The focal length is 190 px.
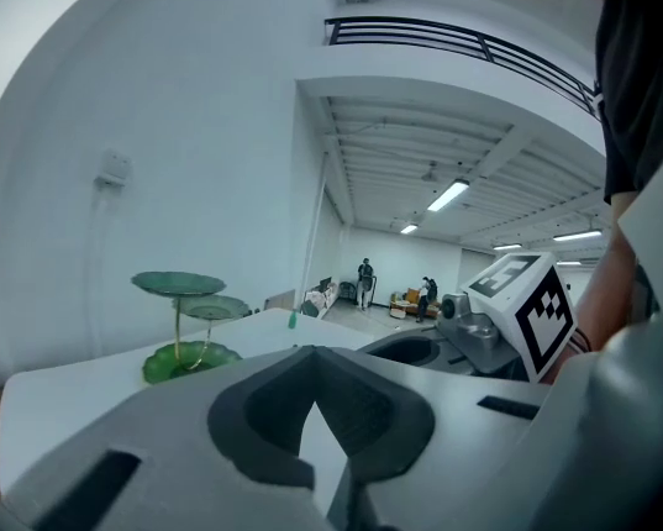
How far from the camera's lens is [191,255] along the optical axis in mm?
632

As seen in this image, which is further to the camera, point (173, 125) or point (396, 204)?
point (396, 204)

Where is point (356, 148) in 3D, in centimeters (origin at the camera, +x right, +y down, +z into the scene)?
(36.5, -158.7, 228.1)

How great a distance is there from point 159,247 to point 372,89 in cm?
164.1

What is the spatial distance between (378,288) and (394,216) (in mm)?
2042

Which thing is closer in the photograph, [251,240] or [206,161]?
[206,161]

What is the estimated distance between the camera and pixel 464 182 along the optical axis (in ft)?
6.410

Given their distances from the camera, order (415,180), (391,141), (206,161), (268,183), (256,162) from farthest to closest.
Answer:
(415,180) > (391,141) > (268,183) > (256,162) > (206,161)

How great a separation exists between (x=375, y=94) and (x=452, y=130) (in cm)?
105.2

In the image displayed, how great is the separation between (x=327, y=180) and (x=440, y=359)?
10.420ft

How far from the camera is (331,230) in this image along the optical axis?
158.73 inches

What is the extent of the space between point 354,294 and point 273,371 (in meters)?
5.453

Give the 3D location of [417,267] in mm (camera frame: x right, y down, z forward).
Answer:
(2495, 69, 5198)

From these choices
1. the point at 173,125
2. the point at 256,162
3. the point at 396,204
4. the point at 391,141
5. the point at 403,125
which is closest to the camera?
the point at 173,125

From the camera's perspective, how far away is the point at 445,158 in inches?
80.78

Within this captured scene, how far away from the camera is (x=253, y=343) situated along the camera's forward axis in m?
0.624

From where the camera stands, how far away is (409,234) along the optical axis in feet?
17.320

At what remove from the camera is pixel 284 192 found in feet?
4.329

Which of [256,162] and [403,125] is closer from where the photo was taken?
[256,162]

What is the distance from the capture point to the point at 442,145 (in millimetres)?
1810

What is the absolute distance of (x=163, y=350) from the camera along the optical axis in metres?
0.356

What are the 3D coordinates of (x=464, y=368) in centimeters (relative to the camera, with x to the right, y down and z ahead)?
(8.8, 6.8, 10.2)

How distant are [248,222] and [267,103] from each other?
738 mm
